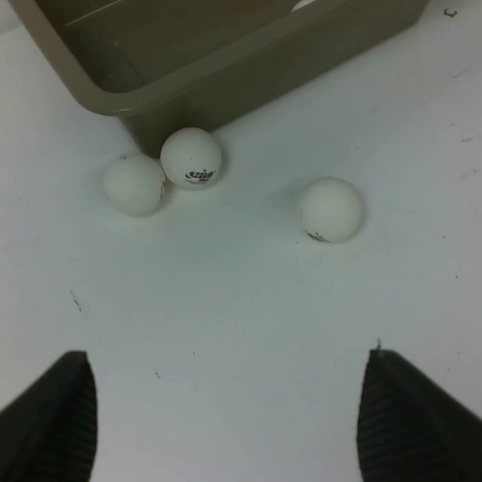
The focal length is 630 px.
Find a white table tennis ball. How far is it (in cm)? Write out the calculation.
Location: (330, 199)
Endpoints: (331, 177), (331, 242)
Size in the image = 242 - 177 = 65 px
True size: about 3.9 cm
Depth = focal length * true size / size in the image = 630 * 3.9 / 65 = 37.8 cm
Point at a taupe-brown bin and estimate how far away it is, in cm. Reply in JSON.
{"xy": [176, 50], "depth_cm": 49.6}
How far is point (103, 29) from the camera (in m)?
0.518
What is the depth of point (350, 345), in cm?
35.9
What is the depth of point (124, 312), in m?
0.380
